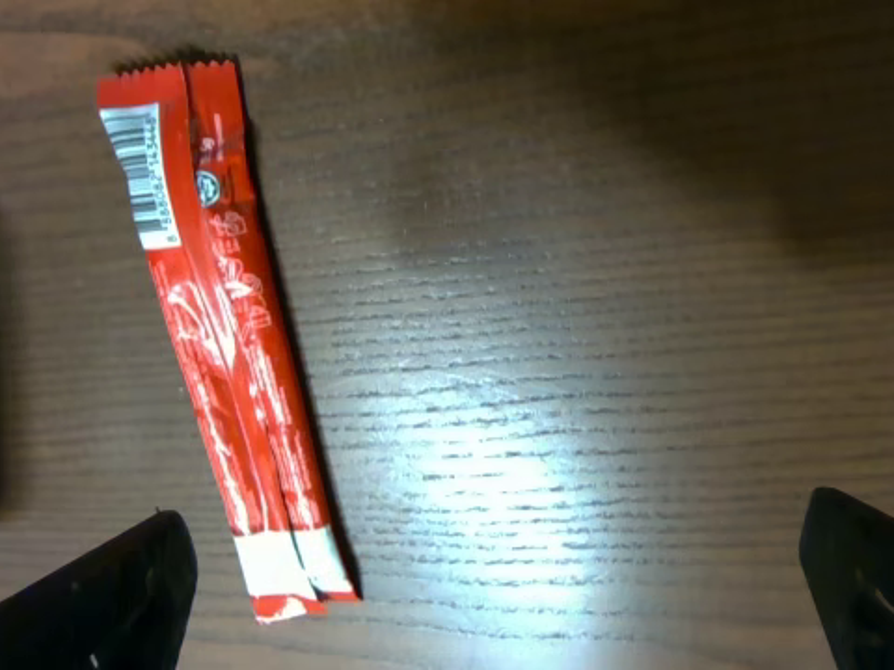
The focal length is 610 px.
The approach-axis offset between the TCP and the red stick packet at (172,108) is 7.2 centimetres.
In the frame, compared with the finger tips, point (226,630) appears lower.
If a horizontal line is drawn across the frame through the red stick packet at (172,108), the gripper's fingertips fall below it.
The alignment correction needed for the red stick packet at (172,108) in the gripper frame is 7.1 centimetres left and 6.1 centimetres up.
